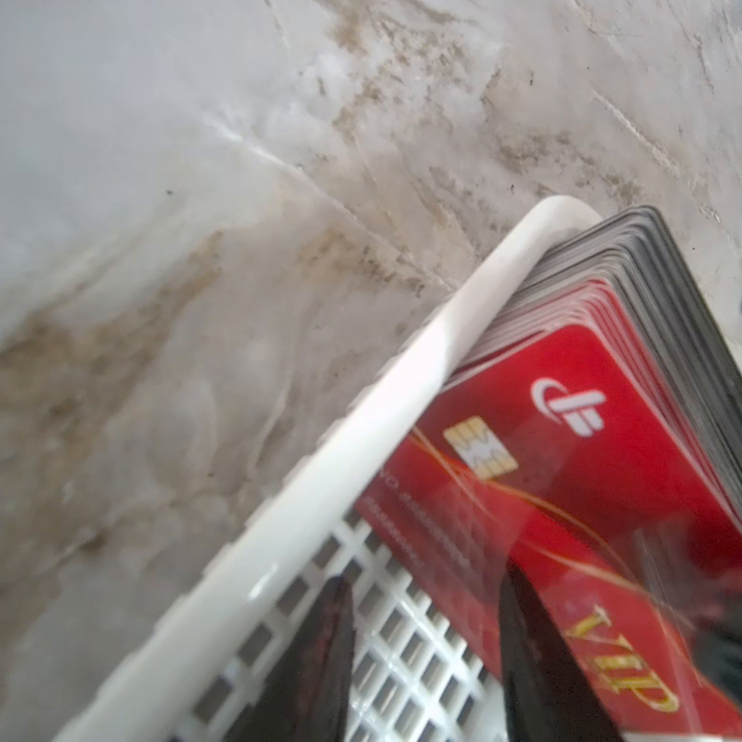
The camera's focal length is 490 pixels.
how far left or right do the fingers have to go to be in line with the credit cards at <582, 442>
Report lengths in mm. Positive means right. +26
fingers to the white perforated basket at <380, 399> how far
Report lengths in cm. 4.9
